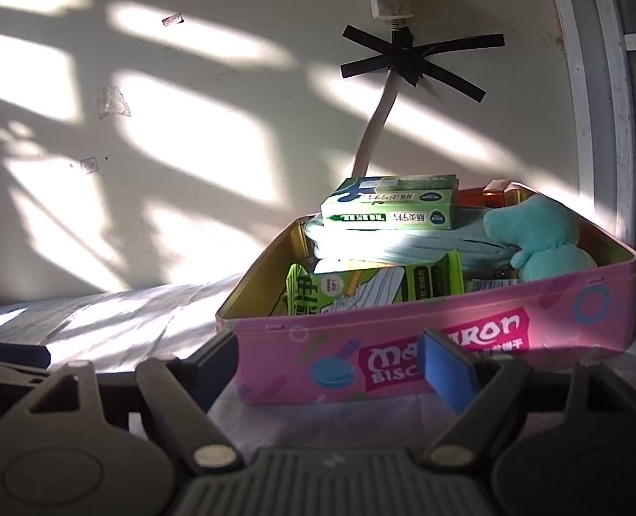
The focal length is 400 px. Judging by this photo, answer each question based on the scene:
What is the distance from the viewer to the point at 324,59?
487 millimetres

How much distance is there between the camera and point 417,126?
0.51 meters

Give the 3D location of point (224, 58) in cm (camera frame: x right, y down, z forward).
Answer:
(-13.2, -27.5, 49.3)

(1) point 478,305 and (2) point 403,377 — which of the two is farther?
(2) point 403,377

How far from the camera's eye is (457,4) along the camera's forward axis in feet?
1.46

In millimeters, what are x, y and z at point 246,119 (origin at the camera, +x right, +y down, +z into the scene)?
(-99, -190, 523)

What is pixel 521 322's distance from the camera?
222 millimetres

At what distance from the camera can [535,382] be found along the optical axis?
3.15 inches

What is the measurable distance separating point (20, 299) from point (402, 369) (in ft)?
2.62

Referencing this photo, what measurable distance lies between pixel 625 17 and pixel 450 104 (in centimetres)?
29.6

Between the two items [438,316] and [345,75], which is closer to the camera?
[438,316]

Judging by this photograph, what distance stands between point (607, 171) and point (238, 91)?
54.5cm

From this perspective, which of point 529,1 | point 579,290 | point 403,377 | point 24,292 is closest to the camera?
point 579,290

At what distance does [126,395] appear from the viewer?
83mm

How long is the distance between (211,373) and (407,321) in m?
0.15

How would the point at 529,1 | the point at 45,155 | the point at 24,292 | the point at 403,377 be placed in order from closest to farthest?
the point at 403,377 → the point at 529,1 → the point at 45,155 → the point at 24,292

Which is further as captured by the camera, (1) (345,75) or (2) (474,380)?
(1) (345,75)

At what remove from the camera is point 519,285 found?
21.6cm

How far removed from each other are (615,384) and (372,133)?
49.1cm

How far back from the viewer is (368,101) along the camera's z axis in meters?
0.50

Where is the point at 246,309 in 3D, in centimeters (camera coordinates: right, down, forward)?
(-5.9, 4.3, 32.8)

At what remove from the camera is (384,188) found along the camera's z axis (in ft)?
1.30

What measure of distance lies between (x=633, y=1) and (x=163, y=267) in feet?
2.61
